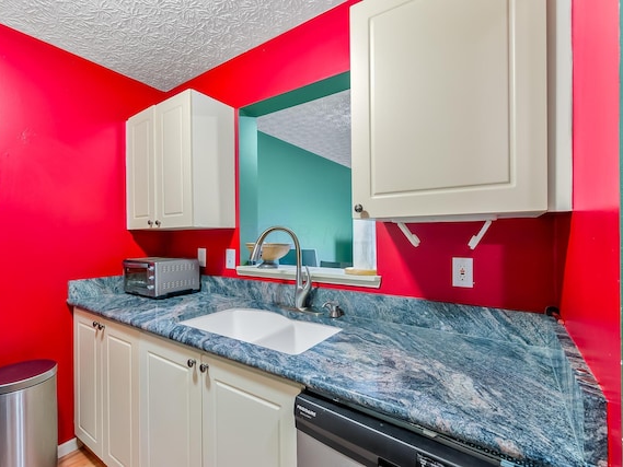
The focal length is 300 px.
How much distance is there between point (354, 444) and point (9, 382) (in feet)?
5.41

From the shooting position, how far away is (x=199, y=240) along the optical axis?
214 centimetres

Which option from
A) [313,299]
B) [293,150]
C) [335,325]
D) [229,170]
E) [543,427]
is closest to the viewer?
[543,427]

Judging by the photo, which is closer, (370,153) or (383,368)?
(383,368)

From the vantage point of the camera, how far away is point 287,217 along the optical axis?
11.2 ft

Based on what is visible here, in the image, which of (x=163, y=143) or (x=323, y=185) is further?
(x=323, y=185)

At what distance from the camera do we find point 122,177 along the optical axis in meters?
2.09

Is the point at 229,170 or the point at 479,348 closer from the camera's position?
the point at 479,348

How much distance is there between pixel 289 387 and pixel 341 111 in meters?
2.07

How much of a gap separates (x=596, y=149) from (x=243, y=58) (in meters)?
1.88

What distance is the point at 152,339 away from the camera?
51.3 inches

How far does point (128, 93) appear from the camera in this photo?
6.88 ft

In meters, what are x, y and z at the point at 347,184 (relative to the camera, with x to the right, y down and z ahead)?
(0.49, -0.68, 4.10)

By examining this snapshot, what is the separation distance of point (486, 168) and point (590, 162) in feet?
0.81

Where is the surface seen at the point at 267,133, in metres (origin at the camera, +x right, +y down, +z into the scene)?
(-0.46, -1.03, 3.04)

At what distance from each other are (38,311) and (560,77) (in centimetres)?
254

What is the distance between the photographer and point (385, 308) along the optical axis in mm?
1348

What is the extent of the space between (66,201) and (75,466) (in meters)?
1.55

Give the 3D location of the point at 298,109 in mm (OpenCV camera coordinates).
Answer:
(-109, -992, 2361)

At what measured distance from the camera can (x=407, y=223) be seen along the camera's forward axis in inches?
52.2

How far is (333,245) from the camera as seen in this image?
3.34m

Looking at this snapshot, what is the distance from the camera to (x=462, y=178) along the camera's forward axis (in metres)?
0.88

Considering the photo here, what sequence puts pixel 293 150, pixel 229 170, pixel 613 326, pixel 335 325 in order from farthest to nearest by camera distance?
pixel 293 150 > pixel 229 170 > pixel 335 325 > pixel 613 326
